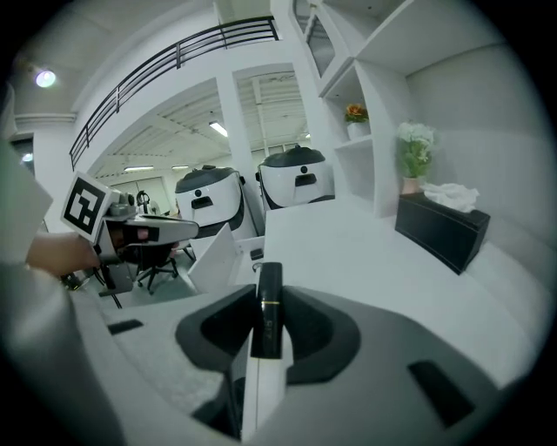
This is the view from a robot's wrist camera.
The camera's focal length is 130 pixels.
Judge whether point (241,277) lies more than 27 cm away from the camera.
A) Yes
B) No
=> A) Yes
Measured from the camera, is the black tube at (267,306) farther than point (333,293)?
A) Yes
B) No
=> B) No
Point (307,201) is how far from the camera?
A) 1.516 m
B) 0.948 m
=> B) 0.948 m
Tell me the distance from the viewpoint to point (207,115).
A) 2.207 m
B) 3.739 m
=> A) 2.207 m
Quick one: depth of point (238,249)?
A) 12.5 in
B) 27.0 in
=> B) 27.0 in
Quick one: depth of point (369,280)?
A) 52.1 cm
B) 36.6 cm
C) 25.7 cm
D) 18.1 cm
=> D) 18.1 cm
